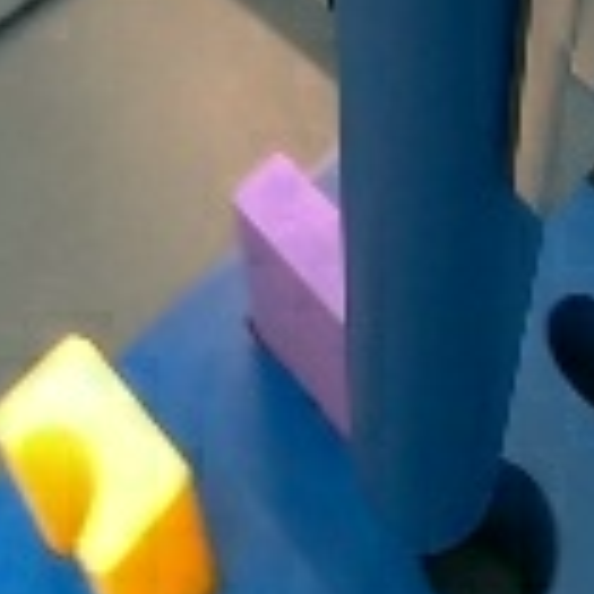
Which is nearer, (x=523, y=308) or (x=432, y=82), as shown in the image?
(x=432, y=82)

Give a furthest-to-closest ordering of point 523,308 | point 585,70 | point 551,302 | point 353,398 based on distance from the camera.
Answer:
1. point 551,302
2. point 353,398
3. point 523,308
4. point 585,70

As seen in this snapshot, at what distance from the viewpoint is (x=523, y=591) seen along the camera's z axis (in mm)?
304

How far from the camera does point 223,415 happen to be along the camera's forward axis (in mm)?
296

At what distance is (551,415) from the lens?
0.933ft

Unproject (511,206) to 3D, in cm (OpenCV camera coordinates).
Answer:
(3.7, -1.2, 14.8)

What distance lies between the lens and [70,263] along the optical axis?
15.51 inches

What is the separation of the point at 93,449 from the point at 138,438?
11mm

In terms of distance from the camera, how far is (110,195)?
41.1cm

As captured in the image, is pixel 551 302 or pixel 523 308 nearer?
pixel 523 308

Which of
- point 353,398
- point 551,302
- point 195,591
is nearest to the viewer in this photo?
point 353,398

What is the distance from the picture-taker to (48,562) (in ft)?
0.92

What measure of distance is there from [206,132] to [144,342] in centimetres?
13.2

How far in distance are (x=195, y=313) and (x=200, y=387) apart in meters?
0.02

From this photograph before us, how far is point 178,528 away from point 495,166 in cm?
13.2

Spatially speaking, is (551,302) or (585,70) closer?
(585,70)

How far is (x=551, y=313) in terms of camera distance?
0.31m

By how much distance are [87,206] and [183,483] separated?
199 millimetres

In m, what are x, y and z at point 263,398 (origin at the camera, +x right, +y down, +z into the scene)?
(-0.010, 0.025, 0.297)

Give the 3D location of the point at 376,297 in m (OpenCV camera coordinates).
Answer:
(0.015, 0.000, 0.169)

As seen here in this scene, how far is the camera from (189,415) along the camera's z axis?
0.974 ft

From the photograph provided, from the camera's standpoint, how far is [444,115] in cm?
13.0

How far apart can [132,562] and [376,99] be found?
130 mm
